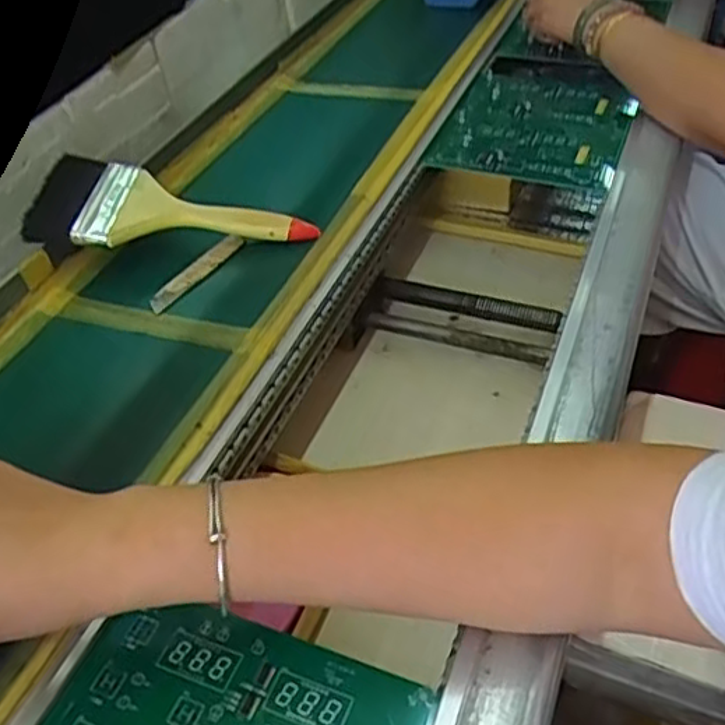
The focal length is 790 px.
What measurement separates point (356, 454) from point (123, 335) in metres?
0.205

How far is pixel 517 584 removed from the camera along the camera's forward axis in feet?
1.148

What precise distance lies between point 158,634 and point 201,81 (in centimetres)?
78.4

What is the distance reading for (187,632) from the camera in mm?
408

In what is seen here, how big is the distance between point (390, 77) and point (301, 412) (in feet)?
2.430

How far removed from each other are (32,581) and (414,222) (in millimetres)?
655

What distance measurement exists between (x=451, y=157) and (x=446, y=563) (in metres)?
0.544

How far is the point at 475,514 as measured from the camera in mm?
354

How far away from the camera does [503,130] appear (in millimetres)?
851

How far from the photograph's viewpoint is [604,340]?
54.1 centimetres

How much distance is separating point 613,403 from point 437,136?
44.7cm

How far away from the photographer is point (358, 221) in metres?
0.702

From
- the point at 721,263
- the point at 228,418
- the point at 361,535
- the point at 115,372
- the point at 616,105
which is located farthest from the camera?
the point at 721,263

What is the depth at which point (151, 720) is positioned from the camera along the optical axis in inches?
14.80

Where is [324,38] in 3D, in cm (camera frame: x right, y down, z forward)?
(-5.2, -44.8, 108.1)

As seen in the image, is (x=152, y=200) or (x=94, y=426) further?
(x=152, y=200)

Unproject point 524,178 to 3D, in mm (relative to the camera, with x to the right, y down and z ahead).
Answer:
(162, -185, 784)

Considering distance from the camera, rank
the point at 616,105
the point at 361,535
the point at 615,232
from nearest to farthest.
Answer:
the point at 361,535 → the point at 615,232 → the point at 616,105

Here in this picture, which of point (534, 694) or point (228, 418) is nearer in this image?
point (534, 694)

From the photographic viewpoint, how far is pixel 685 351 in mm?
1055

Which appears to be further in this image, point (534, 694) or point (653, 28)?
point (653, 28)

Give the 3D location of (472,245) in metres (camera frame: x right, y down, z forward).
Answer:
(0.125, -0.133, 0.885)

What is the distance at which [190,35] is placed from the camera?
985 mm
